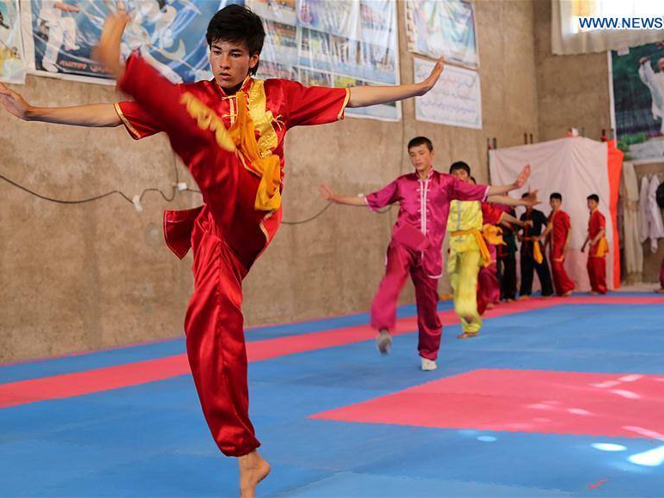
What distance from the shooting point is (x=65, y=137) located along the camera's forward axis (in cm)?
750

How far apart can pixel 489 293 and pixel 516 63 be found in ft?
25.1

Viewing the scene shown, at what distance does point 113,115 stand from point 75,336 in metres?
5.40

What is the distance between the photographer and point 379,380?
194 inches

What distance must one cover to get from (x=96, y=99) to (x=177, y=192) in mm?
1306

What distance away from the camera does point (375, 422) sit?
12.1ft

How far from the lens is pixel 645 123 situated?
13961 mm

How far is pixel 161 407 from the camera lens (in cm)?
434

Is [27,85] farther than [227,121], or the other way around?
[27,85]

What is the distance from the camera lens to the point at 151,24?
8.03 meters

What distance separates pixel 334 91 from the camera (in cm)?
280

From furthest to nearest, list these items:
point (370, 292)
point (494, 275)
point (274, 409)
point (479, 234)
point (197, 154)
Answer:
point (370, 292)
point (494, 275)
point (479, 234)
point (274, 409)
point (197, 154)

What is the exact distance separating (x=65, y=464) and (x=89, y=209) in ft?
16.0

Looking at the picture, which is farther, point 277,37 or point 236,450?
point 277,37

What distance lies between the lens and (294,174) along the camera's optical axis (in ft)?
32.4

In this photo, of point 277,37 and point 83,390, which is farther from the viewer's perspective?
point 277,37

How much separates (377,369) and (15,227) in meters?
3.67

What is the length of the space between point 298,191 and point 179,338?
2.63 m

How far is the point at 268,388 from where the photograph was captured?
4849 millimetres

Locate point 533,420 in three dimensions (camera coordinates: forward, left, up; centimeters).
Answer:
(356, -91, -77)

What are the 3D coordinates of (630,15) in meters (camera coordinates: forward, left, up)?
(13.74, -5.18, 4.06)

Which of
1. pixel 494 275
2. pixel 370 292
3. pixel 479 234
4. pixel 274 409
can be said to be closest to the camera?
pixel 274 409

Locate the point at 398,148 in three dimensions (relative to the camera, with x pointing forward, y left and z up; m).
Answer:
(11.62, -0.97, 1.48)
